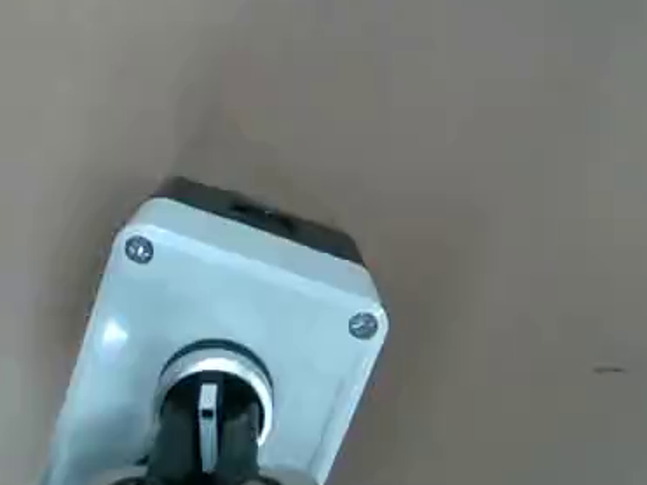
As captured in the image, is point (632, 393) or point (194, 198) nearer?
point (194, 198)

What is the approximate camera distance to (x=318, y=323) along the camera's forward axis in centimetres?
16.6

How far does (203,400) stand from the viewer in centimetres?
15.3

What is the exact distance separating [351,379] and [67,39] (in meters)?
0.137

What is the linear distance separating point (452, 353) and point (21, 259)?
153 mm

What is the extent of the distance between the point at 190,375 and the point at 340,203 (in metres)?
0.091

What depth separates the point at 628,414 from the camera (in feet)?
0.843

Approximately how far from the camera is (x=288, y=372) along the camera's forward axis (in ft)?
0.551

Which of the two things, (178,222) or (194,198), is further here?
(194,198)

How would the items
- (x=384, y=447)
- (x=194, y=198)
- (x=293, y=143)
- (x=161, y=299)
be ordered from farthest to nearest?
(x=384, y=447), (x=293, y=143), (x=194, y=198), (x=161, y=299)

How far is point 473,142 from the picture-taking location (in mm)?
225

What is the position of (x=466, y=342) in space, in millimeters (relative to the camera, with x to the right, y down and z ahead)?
(49, 35, 245)

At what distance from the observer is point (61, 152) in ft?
0.705

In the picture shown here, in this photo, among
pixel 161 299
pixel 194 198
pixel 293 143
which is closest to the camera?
pixel 161 299

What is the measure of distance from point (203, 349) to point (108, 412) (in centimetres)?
3.1

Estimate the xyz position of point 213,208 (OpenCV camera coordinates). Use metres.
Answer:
(-0.032, -0.010, 0.192)

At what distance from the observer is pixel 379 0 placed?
21.0cm

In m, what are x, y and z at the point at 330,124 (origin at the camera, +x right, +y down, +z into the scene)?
(0.002, -0.039, 0.220)

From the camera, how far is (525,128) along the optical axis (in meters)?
0.225

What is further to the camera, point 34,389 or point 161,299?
point 34,389

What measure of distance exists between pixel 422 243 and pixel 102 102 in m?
0.117

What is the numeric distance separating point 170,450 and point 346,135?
0.410ft

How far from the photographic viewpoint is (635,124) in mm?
228
